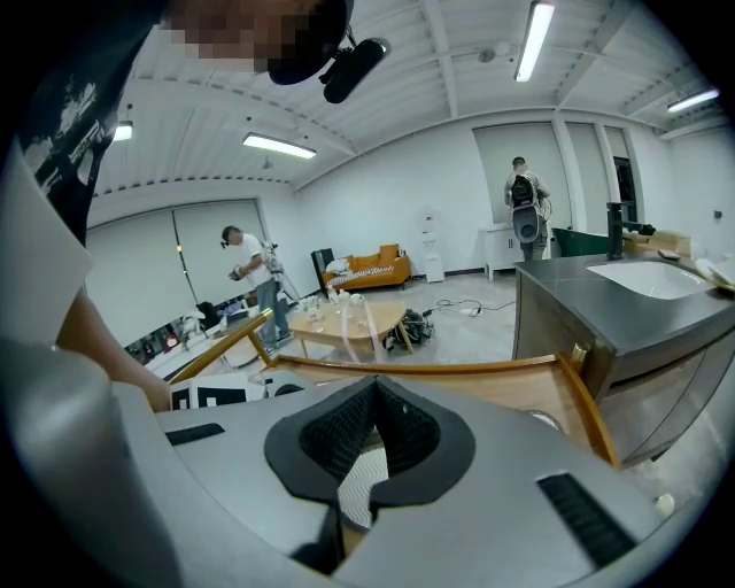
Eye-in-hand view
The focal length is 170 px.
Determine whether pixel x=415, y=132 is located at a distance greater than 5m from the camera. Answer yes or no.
no
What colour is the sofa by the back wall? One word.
Orange
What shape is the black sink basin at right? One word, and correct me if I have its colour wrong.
White
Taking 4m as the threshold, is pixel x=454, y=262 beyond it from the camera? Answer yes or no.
no
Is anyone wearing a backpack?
Yes, the person at the back.
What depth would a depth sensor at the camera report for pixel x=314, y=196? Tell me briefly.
Around 3.51m.
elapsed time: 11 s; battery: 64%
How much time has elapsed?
11 s have elapsed.
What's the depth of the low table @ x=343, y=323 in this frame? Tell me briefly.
Its depth is about 0.96m.
